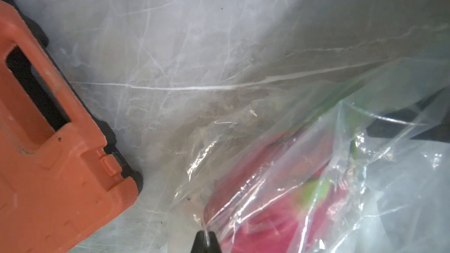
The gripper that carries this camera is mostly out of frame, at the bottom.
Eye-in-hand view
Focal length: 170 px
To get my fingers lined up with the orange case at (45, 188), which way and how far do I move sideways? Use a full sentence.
The lateral offset of the orange case at (45, 188) from the gripper fingertips is 14.3 cm left.
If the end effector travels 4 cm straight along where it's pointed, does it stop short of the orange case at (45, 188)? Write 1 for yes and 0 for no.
1
